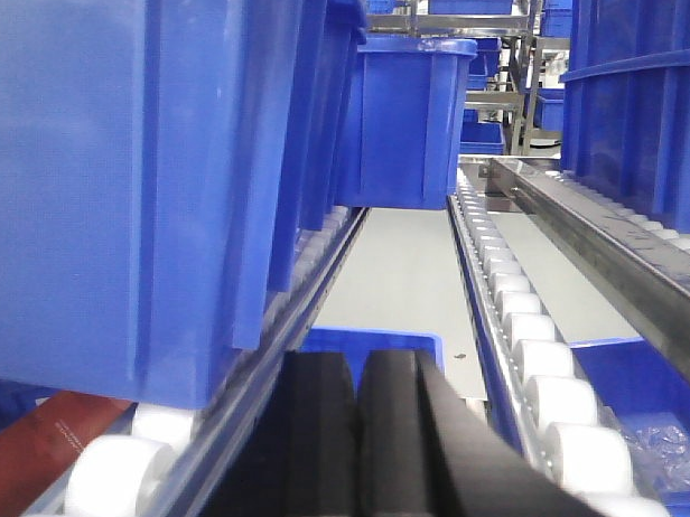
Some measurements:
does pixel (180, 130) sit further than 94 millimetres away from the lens Yes.
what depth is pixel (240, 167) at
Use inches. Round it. About 8 inches.
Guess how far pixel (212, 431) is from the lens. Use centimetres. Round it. About 23 centimetres.
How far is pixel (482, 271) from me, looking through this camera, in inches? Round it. About 16 inches.
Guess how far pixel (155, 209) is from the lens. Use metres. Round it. About 0.19 metres.
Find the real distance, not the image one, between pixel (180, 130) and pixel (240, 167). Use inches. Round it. About 1 inch.
